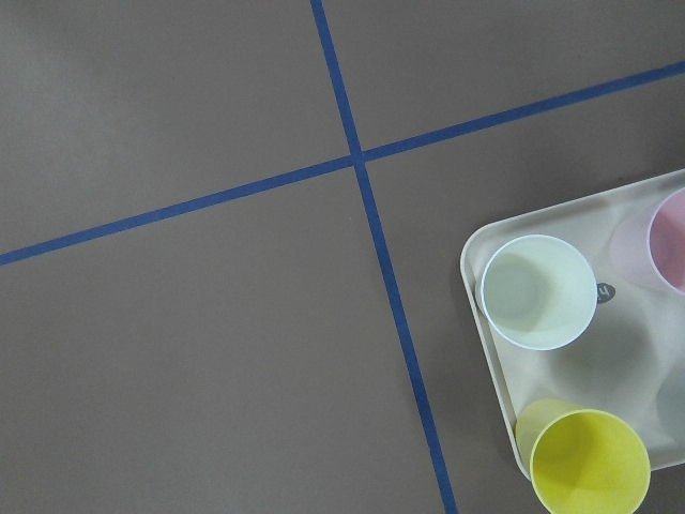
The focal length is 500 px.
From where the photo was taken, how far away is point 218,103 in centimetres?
44.9

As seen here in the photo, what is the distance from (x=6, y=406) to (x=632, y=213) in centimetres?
57.3

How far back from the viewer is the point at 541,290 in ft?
1.353

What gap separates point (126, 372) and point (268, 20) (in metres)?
0.339

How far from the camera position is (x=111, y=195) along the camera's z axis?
45.3 centimetres

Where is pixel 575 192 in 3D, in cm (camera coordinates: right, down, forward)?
(19.5, -5.7, 41.8)

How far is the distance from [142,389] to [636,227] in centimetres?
41.8

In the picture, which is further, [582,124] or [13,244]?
[13,244]

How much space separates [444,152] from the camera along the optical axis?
0.429m

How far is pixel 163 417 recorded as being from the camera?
1.433 feet

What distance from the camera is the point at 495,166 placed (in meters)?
0.424

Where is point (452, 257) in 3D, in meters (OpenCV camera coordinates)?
(0.093, -0.002, 0.423)

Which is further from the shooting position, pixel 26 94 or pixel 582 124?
pixel 26 94

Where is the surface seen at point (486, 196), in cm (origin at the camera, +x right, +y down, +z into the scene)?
(12.2, -5.4, 42.3)

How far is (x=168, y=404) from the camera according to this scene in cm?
43.7

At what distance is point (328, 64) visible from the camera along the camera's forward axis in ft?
1.451

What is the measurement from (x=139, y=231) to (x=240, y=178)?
10.3 centimetres

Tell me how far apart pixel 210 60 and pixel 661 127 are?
15.55 inches

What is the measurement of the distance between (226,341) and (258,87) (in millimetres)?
228

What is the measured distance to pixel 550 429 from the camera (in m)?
0.404

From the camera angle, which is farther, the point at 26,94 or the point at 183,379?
the point at 26,94
